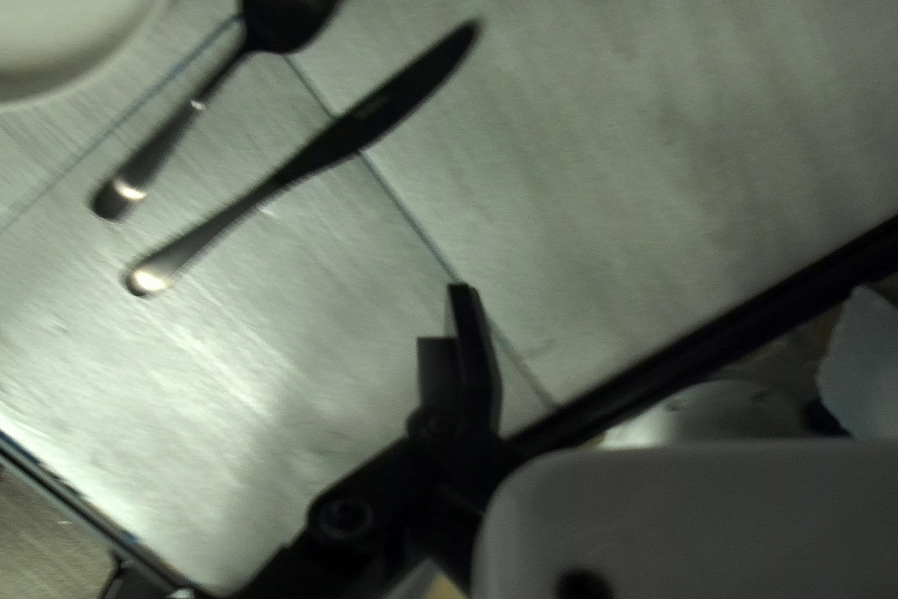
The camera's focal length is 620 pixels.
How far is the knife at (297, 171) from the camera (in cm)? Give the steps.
Actual span ≈ 24.0 cm
Edge pixels: (132, 293), (472, 43)
Span in pixels = sqrt((472 - 132)^2 + (293 - 43)^2) = 422 px
Distance from the camera = focal length * actual span / span in pixels = 620 * 24.0 / 422 = 35.3 cm
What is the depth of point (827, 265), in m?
0.366
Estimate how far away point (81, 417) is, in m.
0.409
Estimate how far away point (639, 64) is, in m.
0.316
